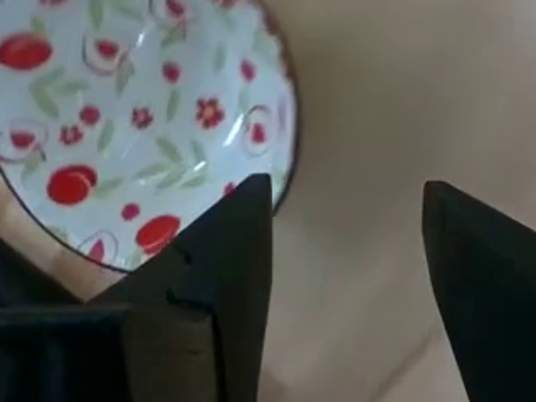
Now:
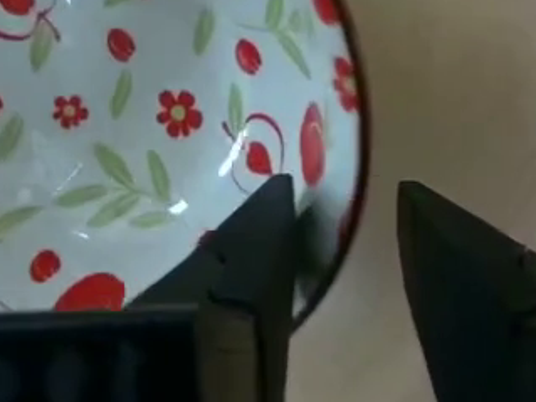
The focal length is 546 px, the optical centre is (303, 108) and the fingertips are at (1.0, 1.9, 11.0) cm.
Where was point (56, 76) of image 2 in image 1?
[132, 95]
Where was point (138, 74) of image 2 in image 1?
[183, 90]
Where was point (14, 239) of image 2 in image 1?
[112, 196]
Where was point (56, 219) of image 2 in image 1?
[136, 184]
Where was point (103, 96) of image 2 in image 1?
[162, 106]
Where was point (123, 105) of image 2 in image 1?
[174, 110]
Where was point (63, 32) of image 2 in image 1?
[136, 67]
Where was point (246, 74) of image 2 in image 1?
[246, 82]
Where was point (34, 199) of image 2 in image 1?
[122, 173]
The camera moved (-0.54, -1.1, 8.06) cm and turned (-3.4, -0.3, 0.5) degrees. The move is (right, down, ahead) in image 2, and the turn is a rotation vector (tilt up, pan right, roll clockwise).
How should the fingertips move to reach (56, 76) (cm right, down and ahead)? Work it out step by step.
In image 1: (132, 95)
Lens distortion: small
Without the rotation = (132, 95) rotated by (3.4, 0.3, -0.5) degrees = (134, 64)
Disparity in x = 134 - 56 = 78 px
Pixels from centre = 134 - 303 = -169 px
Depth = (focal length * move right - pixels from centre * move ahead) / disparity = (546 * (-0.54) - (-169) * 8.06) / 78 = (-294.84 - (-1362.14)) / 78 = 1067.3 / 78 = 13.7 cm
Right of the camera = (x - centre x) * depth / focal length = (56 - 303) * 13.7 / 546 = -6.2 cm
Down from the camera = (y - centre y) * depth / focal length = (76 - 108) * 13.7 / 546 = -0.8 cm
From the fingertips = (right, down, depth) - fingertips = (-6.2, -0.8, 13.7) - (1.0, 1.9, 11.0) = (-7.2, -2.7, 2.7) cm
Is that point where the fingertips would close? no
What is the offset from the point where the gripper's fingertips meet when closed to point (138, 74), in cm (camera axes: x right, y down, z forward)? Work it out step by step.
In image 1: (183, 90)
Lens distortion: small
Without the rotation = (183, 90) rotated by (3.4, 0.3, -0.5) degrees = (185, 59)
Disparity in x = 185 - 138 = 47 px
Pixels from centre = 185 - 303 = -118 px
Depth = (focal length * move right - pixels from centre * move ahead) / disparity = (546 * (-0.54) - (-118) * 8.06) / 47 = (-294.84 - (-951.08)) / 47 = 656.24 / 47 = 14.0 cm
Right of the camera = (x - centre x) * depth / focal length = (138 - 303) * 14.0 / 546 = -4.2 cm
Down from the camera = (y - centre y) * depth / focal length = (74 - 108) * 14.0 / 546 = -0.9 cm
From the fingertips = (right, down, depth) - fingertips = (-4.2, -0.9, 14.0) - (1.0, 1.9, 11.0) = (-5.2, -2.8, 3.0) cm
Is that point where the fingertips would close? no
